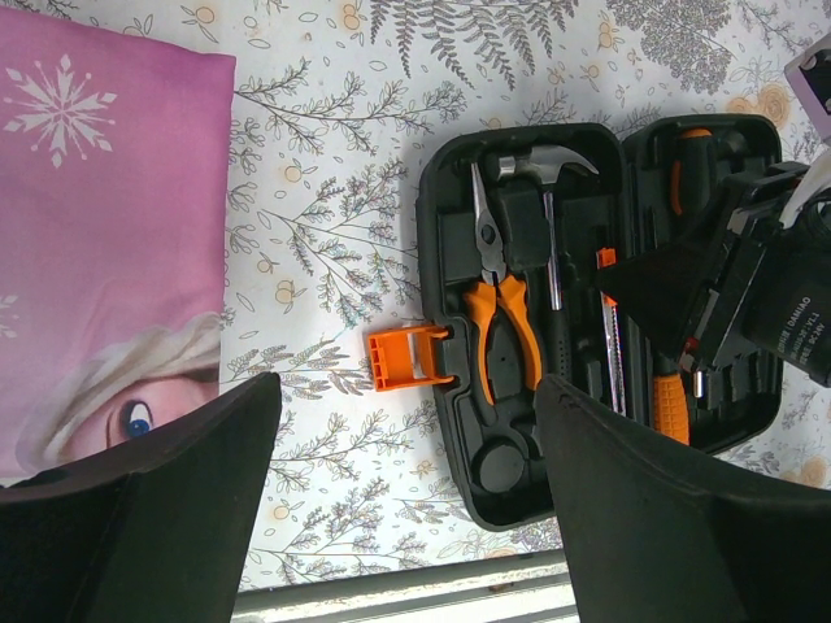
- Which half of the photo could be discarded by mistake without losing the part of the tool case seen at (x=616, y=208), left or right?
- left
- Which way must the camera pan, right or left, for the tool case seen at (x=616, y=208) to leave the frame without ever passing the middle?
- left
